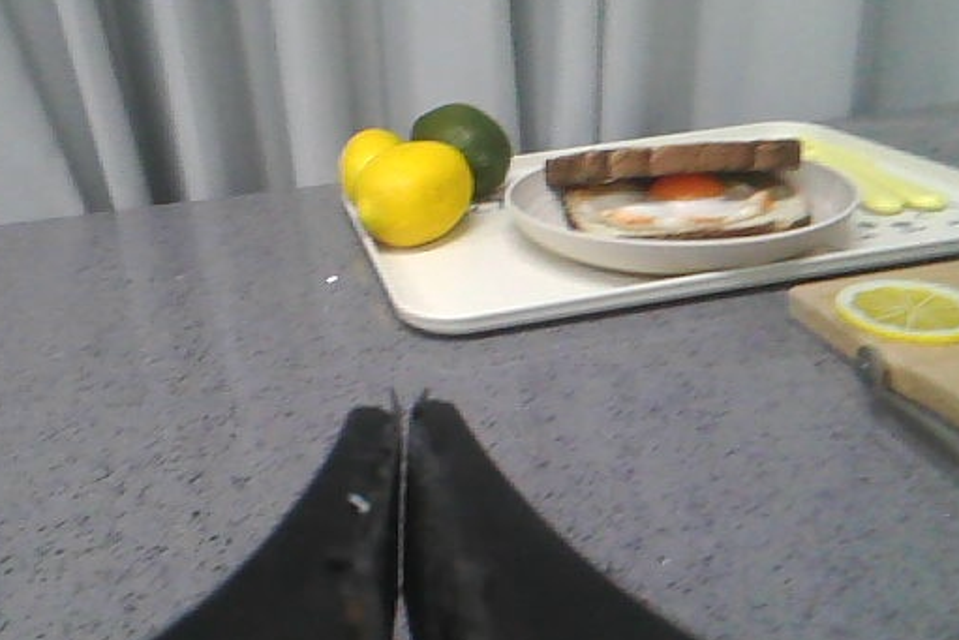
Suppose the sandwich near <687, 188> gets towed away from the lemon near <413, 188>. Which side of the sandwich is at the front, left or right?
right
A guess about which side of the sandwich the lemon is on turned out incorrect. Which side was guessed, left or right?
right
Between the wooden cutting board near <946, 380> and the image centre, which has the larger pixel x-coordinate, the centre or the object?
the object
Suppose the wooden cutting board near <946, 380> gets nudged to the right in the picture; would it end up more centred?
no
